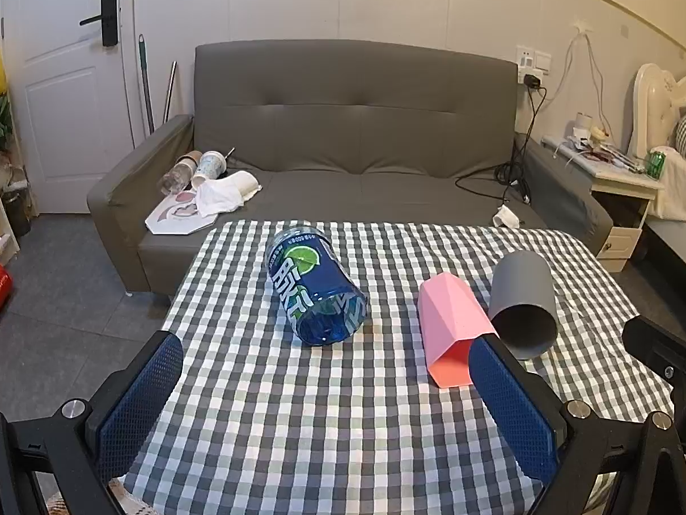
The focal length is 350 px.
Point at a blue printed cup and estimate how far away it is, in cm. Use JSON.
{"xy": [314, 293], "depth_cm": 28.1}
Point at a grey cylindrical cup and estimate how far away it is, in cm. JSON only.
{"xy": [524, 301], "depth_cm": 26.5}
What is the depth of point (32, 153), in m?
1.319
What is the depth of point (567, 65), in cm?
107.7
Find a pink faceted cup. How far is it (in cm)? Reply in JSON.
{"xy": [448, 327], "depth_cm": 25.7}
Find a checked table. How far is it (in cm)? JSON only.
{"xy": [338, 442], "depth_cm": 22.7}
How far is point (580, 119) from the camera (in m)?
1.108
